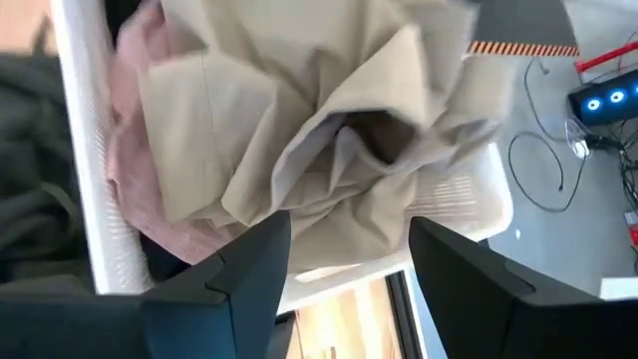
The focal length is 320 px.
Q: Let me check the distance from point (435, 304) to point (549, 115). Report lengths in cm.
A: 248.6
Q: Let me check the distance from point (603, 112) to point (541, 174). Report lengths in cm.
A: 70.1
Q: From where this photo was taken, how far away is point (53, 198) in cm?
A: 26.5
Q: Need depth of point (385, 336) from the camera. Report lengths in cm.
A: 44.6
